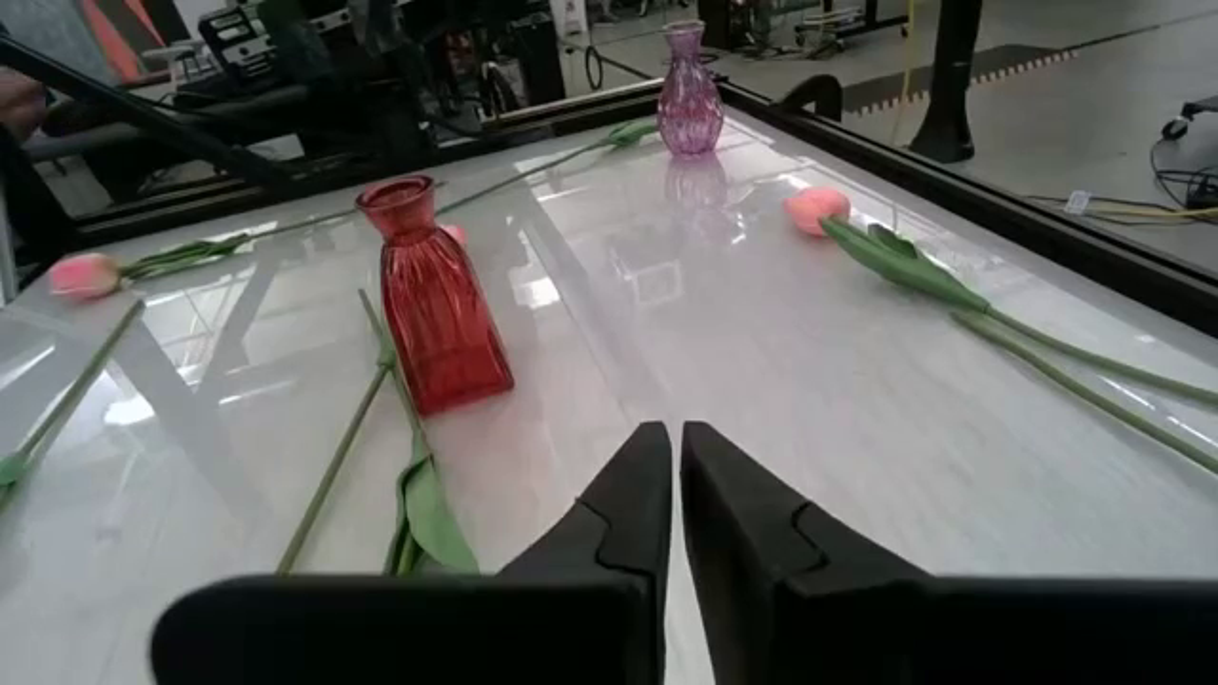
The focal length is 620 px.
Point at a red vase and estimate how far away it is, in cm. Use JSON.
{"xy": [446, 335], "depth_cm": 30.5}
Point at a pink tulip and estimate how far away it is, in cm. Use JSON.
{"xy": [86, 278], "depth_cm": 50.2}
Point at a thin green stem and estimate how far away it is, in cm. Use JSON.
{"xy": [383, 370], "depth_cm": 35.2}
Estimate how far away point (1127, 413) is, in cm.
25.0
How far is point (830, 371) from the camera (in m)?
0.301
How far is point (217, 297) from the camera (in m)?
0.469
